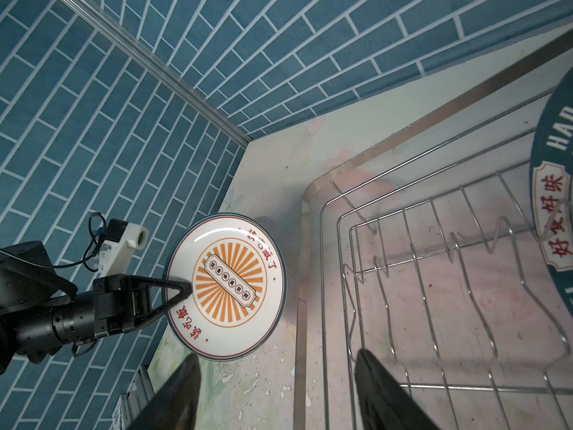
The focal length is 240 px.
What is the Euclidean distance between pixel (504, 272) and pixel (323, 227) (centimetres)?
23.0
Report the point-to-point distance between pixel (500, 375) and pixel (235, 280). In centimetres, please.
27.1
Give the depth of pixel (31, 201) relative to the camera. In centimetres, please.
51.9
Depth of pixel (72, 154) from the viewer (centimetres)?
56.4
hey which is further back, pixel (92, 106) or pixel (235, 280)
pixel (92, 106)
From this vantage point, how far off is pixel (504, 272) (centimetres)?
23.0
